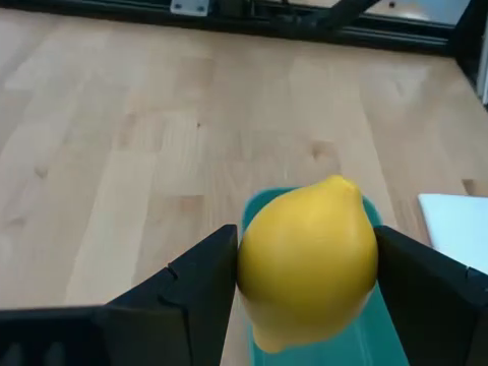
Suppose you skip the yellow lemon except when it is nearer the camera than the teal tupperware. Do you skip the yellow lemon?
no

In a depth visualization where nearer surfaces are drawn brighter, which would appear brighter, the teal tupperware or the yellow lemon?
the yellow lemon

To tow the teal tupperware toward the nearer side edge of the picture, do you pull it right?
yes

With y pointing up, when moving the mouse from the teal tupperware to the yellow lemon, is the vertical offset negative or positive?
positive

